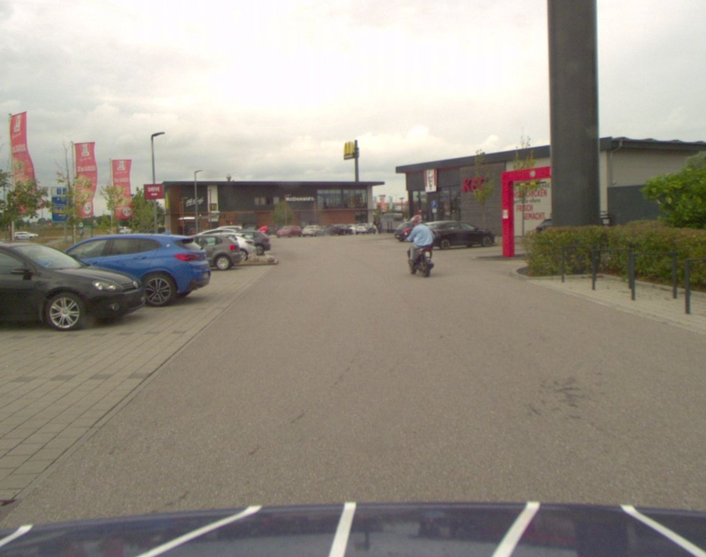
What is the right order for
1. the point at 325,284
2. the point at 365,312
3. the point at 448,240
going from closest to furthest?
the point at 365,312 < the point at 325,284 < the point at 448,240

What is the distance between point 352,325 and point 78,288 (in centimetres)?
442

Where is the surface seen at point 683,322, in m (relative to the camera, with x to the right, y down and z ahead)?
(4.76, 0.61, 7.89)

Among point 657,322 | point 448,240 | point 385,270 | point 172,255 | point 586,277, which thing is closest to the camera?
point 657,322

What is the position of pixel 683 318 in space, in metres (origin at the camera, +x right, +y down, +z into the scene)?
(4.91, 0.57, 8.14)

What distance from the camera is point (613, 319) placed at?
8.44 metres

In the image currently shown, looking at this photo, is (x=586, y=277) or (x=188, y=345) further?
(x=586, y=277)

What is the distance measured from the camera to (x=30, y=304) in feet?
30.0

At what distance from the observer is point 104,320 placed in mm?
8667

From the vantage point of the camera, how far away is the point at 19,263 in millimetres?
8630

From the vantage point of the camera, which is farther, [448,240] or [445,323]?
[448,240]

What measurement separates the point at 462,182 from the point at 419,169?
657cm

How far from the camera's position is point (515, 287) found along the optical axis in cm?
1252

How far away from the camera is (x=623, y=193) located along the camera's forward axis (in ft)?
96.9

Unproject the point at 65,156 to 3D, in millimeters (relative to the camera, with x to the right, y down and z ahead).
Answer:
(-13532, -5771, 25009)

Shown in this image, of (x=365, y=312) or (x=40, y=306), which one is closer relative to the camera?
(x=40, y=306)

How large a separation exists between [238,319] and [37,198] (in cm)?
1549

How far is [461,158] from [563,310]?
34562 mm

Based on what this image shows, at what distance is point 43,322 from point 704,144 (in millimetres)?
36020

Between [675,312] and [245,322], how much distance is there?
7098 millimetres

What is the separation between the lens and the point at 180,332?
9.03 meters

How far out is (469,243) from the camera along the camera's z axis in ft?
95.3

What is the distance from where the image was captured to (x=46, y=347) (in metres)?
8.15
